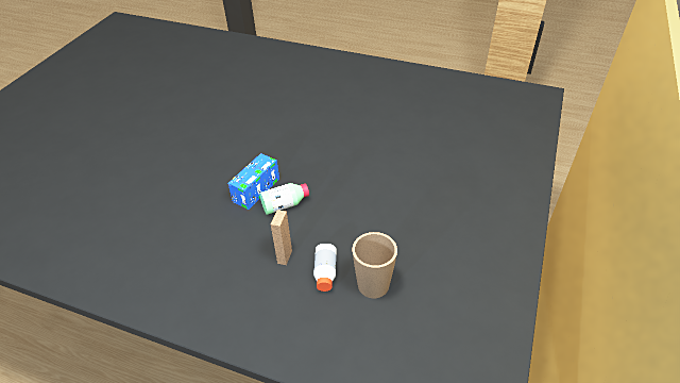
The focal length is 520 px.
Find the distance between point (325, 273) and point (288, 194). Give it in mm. 231
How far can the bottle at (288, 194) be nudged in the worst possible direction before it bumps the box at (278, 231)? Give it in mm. 97
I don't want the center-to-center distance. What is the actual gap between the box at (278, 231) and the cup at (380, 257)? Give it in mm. 145
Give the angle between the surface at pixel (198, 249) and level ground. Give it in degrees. 0
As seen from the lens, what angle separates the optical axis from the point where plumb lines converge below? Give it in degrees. 45
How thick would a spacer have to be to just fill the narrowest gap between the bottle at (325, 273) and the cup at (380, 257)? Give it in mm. 42
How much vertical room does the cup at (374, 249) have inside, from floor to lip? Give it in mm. 108
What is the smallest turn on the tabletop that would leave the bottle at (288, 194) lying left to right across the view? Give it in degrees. 24
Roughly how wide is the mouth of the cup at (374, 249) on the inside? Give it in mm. 74
